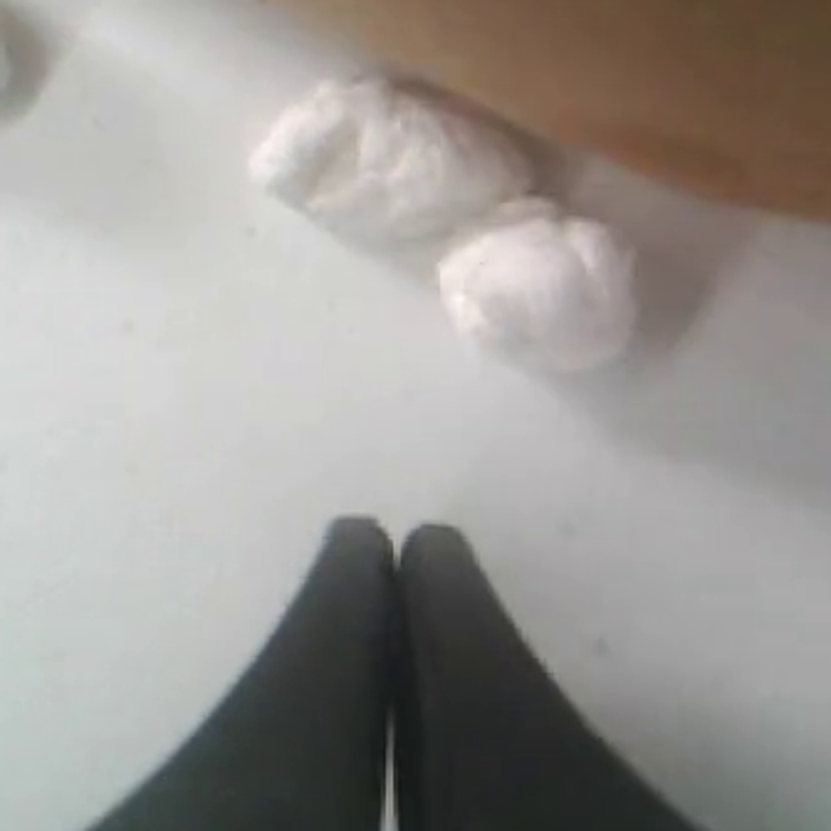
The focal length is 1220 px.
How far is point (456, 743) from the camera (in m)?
0.079
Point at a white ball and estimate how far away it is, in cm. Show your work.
Pixel: (535, 285)
Endpoints: (453, 250), (633, 325)
Size in the image = sqrt((633 - 453)**2 + (325 - 250)**2) = 195 px
Actual size ~ 2.0 cm
Distance from the camera = focal length * actual size / size in the image = 1220 * 2.0 / 195 = 12.5 cm
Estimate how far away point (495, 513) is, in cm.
12.8
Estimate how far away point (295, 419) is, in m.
0.132
